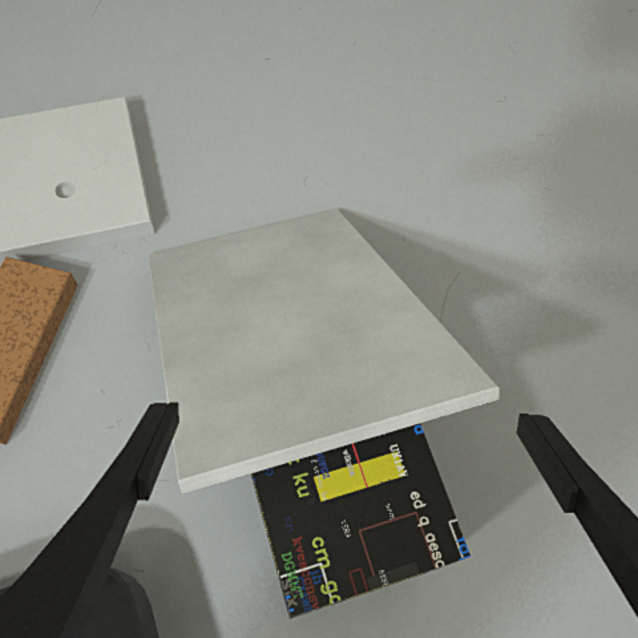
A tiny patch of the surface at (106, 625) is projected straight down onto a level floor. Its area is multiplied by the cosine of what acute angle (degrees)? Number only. 0
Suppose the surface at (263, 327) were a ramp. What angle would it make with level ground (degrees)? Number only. 37
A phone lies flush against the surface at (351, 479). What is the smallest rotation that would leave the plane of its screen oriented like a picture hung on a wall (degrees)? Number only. 90
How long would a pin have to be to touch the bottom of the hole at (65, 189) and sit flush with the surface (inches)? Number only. 0.2
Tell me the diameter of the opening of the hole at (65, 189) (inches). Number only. 0.5
